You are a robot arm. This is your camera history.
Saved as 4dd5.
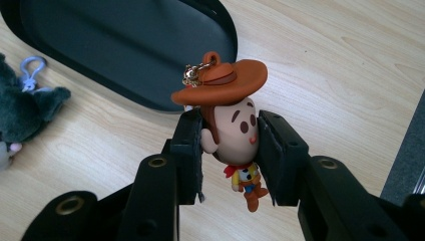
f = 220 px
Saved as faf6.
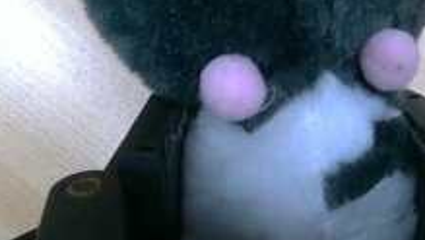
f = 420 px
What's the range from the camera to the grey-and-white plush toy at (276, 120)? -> Depth: 70 millimetres.
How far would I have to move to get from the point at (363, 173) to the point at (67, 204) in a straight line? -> I get 48 millimetres.
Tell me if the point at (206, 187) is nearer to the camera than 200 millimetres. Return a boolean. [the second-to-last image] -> False
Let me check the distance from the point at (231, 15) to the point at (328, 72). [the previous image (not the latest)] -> About 145 millimetres apart.
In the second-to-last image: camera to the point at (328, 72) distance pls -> 277 millimetres.
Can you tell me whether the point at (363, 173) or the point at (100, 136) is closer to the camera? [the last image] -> The nearer one is the point at (363, 173).
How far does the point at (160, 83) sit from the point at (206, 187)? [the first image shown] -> My estimate is 140 millimetres.
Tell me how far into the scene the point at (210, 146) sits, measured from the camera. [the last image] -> 78 millimetres, roughly.
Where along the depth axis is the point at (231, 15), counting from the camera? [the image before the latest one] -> The camera is 285 millimetres from the point at (231, 15).
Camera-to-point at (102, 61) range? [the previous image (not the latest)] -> Depth: 274 millimetres.
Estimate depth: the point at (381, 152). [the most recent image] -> Maybe 72 millimetres.
